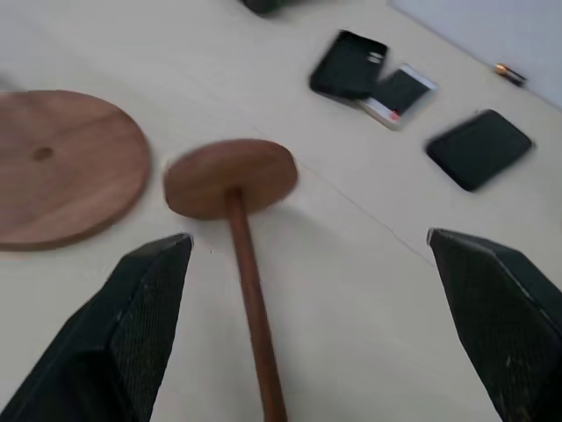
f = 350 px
Tell me how far into the scene the pole at x=250, y=281 sits, measured from the camera. (Unit: centimeters) Leave out the unit.
20.6
Find which of point x=313, y=381 and point x=496, y=393 lies farther from the camera.
point x=313, y=381
What's the depth of point x=170, y=219 in this frame? (Unit: centimeters) Leave out the unit.
26.3
